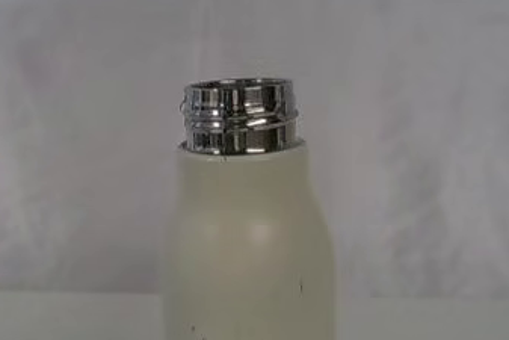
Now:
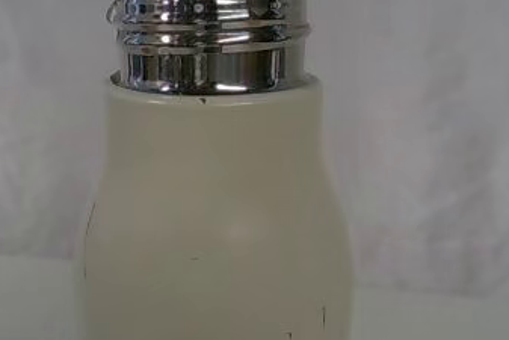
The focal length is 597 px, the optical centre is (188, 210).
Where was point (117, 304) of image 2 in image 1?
[206, 273]
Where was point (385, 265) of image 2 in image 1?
[361, 276]
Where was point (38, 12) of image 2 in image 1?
[55, 85]
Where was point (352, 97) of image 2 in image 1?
[321, 139]
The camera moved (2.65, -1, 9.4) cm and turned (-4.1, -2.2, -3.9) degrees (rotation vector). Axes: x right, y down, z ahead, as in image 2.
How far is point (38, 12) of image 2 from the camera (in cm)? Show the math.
Match in image 1: (55, 85)
Lens distortion: small
Corrected for the turn = (55, 85) rotated by (4.1, 2.2, 3.9) degrees = (87, 33)
Shift in x = 87 - 38 = 49 px
Pixels from centre = 87 - 188 = -101 px
Depth = (focal length × move right - pixels from centre × move ahead) / shift = (597 × 2.65 - (-101) × 9.4) / 49 = (1582.05 - (-949.4)) / 49 = 2531.45 / 49 = 51.7 cm
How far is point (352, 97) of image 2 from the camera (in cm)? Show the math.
Match in image 1: (321, 139)
Lens distortion: small
Corrected for the turn = (321, 139) rotated by (4.1, 2.2, 3.9) degrees = (353, 105)
Shift in y = 105 - 97 = 8 px, too small to triangulate
Depth ≈ 47.5 cm
